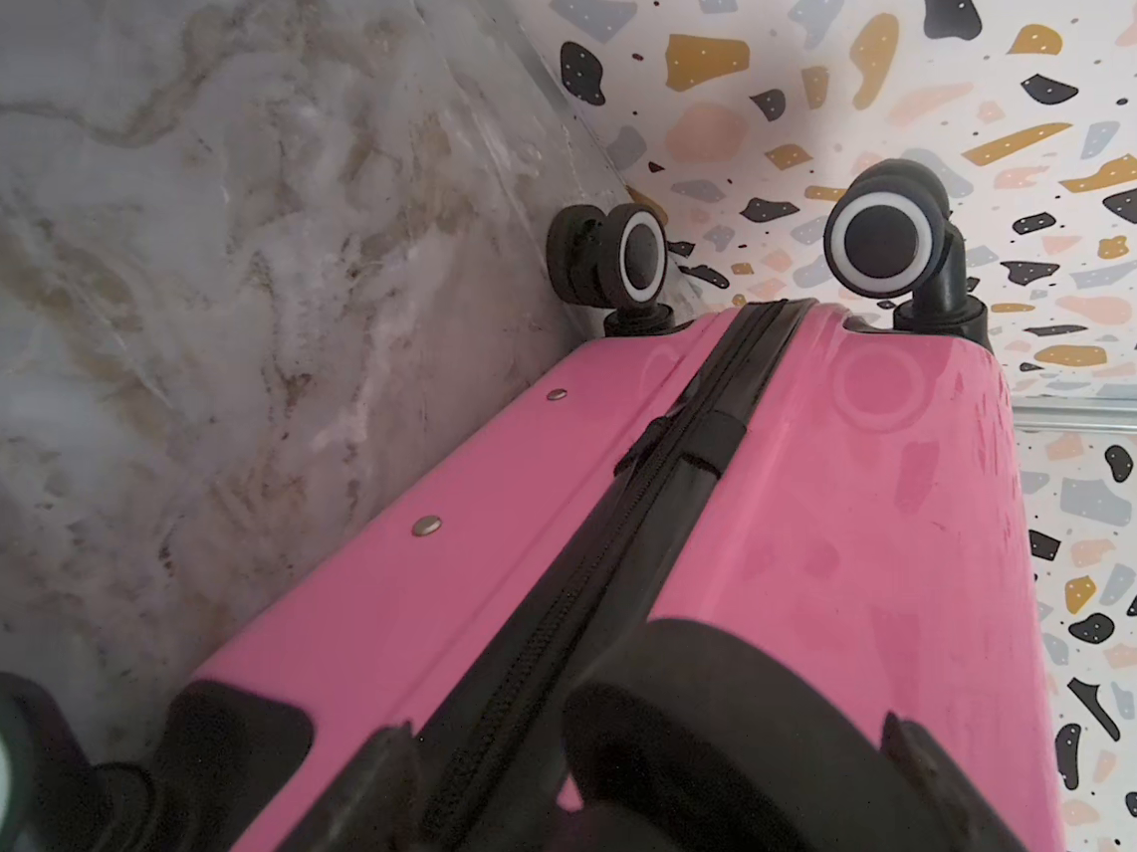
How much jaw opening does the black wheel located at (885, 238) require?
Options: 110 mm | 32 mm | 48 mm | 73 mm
48 mm
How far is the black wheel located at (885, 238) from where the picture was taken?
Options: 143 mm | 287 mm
287 mm
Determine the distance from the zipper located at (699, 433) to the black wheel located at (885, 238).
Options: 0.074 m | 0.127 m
0.127 m
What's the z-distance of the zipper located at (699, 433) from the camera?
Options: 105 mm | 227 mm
227 mm
